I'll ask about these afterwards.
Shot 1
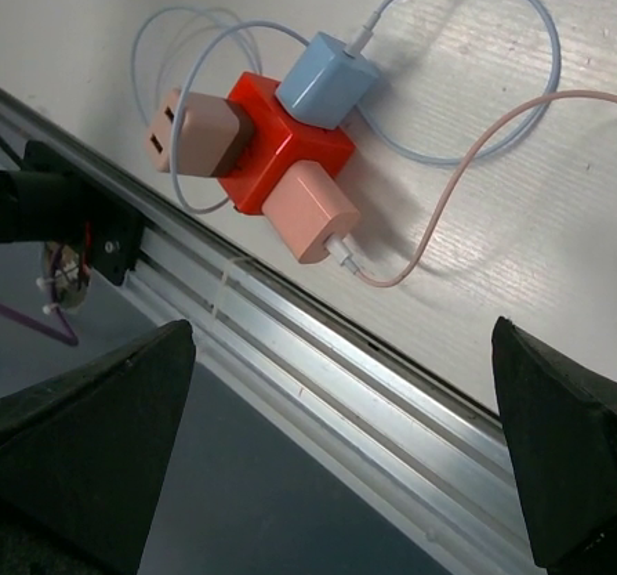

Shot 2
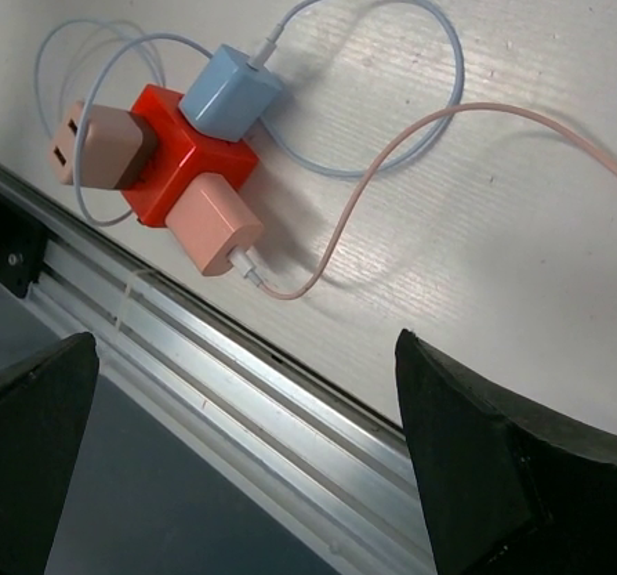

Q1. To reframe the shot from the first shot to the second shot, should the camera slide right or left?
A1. right

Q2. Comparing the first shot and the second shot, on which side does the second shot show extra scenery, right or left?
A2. right

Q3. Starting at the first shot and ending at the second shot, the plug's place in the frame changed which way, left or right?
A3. left

